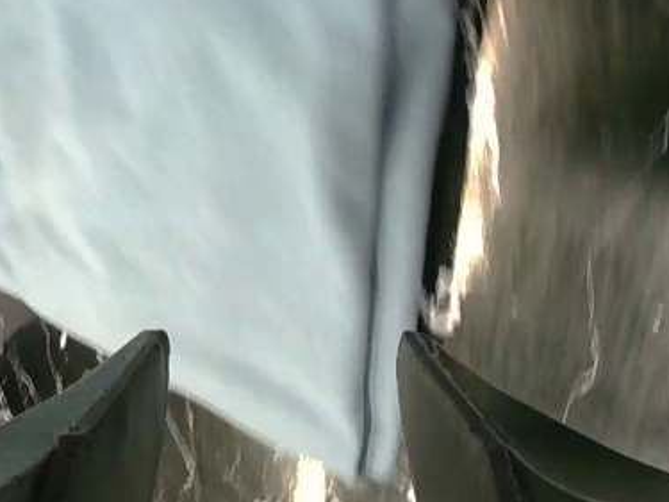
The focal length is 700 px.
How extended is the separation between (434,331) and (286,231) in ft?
0.201

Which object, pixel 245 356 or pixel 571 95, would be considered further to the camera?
pixel 245 356

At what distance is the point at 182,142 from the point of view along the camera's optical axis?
8.72 inches

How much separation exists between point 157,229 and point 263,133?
6.0cm

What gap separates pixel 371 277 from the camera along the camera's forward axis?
20.8 cm

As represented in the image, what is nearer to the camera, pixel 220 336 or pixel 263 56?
pixel 263 56

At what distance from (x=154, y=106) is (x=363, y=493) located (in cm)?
17.6

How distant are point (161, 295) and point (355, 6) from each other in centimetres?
12.8

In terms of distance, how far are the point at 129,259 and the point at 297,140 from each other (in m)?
0.090

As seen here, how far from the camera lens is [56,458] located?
0.080m

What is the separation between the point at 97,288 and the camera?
0.268 meters

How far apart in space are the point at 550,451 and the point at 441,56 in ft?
0.401

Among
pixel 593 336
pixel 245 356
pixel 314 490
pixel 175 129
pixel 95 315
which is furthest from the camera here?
pixel 314 490

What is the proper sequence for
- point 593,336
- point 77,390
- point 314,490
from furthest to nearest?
point 314,490, point 593,336, point 77,390

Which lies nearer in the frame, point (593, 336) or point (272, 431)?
point (593, 336)

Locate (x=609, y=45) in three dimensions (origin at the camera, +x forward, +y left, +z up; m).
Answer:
(0.169, -0.065, 0.048)

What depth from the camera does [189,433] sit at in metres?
0.350

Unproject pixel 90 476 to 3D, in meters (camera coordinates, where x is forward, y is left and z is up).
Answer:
(0.089, 0.032, -0.030)

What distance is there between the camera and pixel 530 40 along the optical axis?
17.8 cm

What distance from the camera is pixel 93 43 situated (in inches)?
9.26

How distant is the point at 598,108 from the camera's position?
0.576 feet

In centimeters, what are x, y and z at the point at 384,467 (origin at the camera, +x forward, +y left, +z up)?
(24.8, -1.7, -7.6)

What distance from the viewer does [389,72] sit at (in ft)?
0.595
